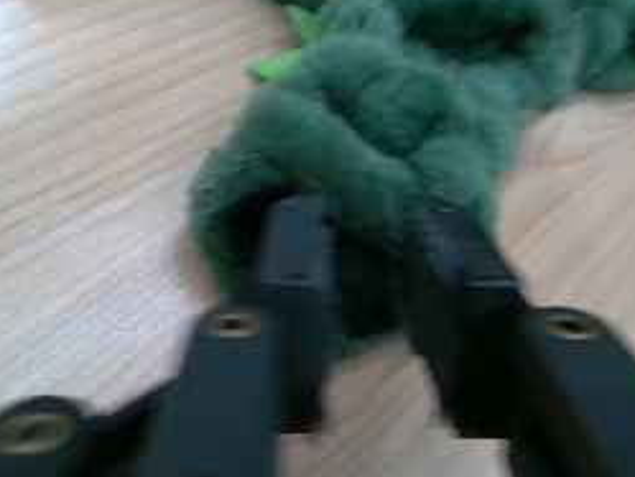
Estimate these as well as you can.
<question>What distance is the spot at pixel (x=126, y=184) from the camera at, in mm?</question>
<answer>121 millimeters</answer>
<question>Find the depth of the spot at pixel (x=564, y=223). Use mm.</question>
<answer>158 millimeters</answer>
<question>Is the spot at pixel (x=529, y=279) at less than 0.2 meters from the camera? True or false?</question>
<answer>true</answer>
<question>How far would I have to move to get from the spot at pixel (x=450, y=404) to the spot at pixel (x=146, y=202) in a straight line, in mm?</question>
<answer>77 millimeters</answer>
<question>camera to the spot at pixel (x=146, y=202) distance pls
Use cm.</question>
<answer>12.0 centimeters</answer>
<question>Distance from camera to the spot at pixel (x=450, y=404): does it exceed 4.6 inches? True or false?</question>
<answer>false</answer>
